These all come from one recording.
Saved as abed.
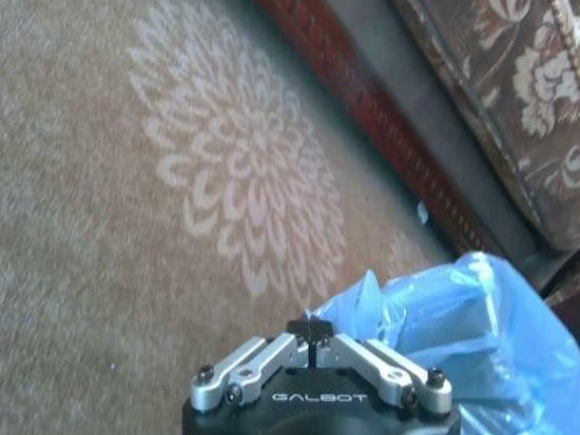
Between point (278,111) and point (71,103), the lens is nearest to point (71,103).
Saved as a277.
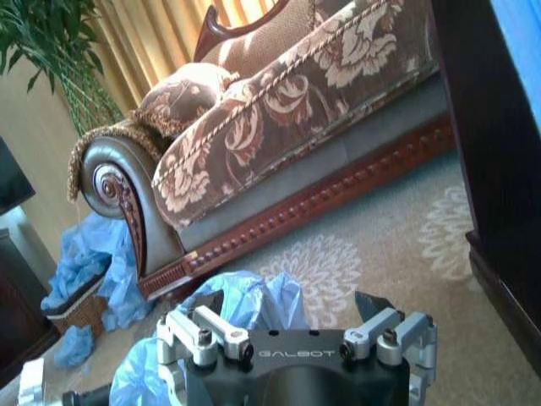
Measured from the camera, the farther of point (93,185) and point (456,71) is point (93,185).
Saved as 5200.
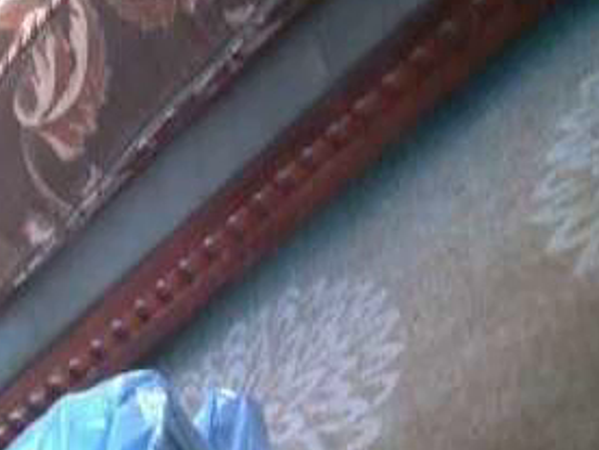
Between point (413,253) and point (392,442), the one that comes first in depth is point (392,442).
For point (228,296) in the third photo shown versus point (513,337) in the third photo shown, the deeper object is point (228,296) in the third photo shown.
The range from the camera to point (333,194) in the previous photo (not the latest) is ninety centimetres.
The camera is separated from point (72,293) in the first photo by twenty-eight centimetres.
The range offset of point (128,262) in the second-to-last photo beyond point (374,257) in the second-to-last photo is fifty-nine centimetres.
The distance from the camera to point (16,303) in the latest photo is ninety-five centimetres.
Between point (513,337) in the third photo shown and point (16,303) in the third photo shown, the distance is sixty-five centimetres.
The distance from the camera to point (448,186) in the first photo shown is ninety centimetres.
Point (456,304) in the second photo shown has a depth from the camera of fifty-four centimetres.
